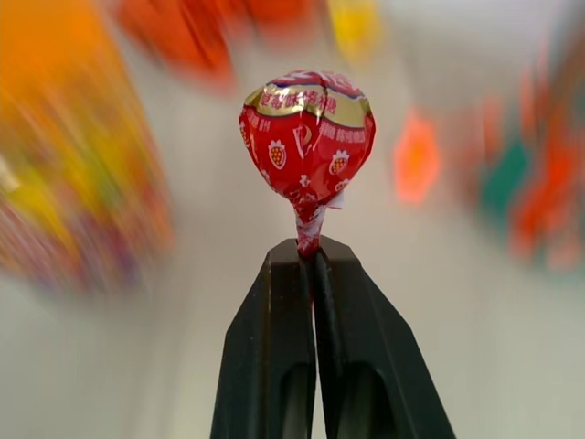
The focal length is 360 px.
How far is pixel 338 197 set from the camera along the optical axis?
0.078 meters

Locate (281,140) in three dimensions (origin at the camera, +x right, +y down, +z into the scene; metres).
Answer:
(-0.001, -0.015, 0.072)

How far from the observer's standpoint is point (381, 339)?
0.062 metres

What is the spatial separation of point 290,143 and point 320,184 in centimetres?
1.0

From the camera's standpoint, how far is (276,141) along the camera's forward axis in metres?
0.073

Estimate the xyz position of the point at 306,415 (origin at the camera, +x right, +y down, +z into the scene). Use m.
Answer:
(0.004, 0.034, 0.061)

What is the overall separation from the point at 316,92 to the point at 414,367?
54 millimetres

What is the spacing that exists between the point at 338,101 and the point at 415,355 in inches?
1.99

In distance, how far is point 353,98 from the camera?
2.99 inches

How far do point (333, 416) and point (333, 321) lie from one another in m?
0.017

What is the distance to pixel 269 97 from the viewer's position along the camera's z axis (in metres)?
0.074

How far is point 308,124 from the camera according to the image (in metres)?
0.071

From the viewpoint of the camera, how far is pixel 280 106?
0.072 m

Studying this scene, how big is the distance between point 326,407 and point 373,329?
18 millimetres

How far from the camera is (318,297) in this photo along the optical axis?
0.073 meters

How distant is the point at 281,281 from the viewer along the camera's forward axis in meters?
0.072

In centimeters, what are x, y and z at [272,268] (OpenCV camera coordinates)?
(-0.3, 1.1, 7.5)

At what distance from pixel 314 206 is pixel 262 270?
18 millimetres
